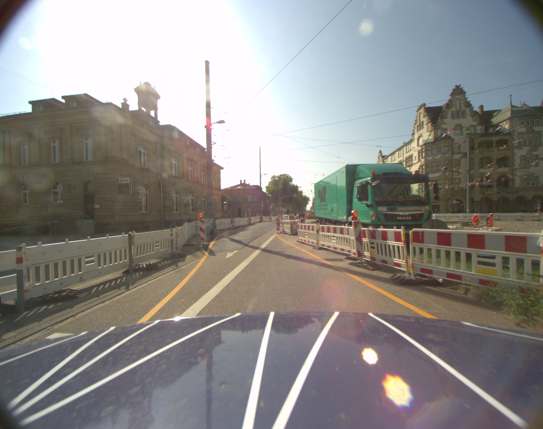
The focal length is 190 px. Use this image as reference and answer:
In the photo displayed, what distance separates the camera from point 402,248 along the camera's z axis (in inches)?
161

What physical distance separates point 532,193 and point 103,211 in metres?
62.2

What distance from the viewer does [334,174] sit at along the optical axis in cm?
972

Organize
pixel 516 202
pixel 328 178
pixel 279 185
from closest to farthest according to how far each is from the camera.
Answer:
pixel 328 178 → pixel 516 202 → pixel 279 185

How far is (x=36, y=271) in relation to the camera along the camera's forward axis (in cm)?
351

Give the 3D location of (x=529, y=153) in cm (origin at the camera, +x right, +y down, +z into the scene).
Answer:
(4503, -1098, 3337)

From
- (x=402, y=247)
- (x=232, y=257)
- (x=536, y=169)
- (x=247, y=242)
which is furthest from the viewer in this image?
(x=536, y=169)

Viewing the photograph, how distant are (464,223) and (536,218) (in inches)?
530

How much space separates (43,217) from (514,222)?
5064cm

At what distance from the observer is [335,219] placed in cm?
988

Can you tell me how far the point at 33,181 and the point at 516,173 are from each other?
66.6 metres

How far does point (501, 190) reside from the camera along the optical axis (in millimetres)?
34089

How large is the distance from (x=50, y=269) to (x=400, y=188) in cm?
1083

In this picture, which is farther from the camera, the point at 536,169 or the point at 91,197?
the point at 536,169

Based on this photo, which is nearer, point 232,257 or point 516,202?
point 232,257

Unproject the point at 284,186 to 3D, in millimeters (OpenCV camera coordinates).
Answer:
(4480, -10890, 70027)

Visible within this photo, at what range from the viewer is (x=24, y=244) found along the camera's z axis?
35.9 feet

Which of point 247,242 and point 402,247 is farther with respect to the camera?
point 247,242

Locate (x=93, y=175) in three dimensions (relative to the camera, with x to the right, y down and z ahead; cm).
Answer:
(-1476, -339, 1575)

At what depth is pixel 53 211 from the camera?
1663 cm

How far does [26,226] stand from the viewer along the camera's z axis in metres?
16.9

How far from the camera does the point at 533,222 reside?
23115mm

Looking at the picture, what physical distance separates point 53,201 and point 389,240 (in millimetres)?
25626
